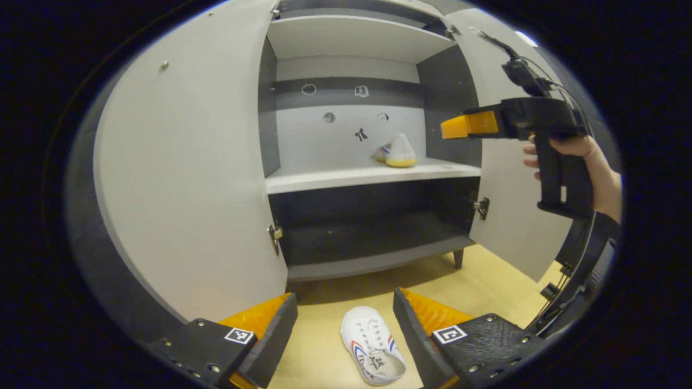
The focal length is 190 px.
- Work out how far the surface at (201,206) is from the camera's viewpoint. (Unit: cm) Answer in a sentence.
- Measured from the camera, the surface at (201,206) is 11.7 cm away.
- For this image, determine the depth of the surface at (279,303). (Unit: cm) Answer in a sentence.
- From the viewpoint of this photo, the surface at (279,303) is 11.5 cm away.
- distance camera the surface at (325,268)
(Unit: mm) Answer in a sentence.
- Relative to the camera, the surface at (325,268) sits at a depth of 358 mm.
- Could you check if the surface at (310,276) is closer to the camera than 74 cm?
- yep
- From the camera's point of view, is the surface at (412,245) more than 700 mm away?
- nope
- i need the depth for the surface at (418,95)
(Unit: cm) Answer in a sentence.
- The surface at (418,95) sits 50.9 cm from the camera.
